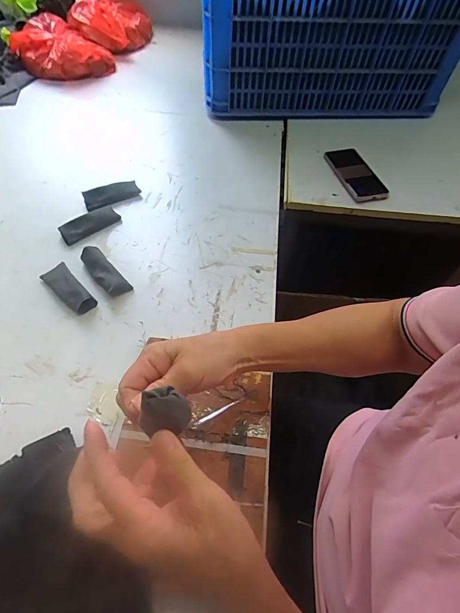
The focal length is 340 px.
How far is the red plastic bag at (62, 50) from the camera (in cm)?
93.1
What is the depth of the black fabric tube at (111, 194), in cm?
65.5
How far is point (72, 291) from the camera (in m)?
0.522
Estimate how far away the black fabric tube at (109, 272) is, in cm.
54.6
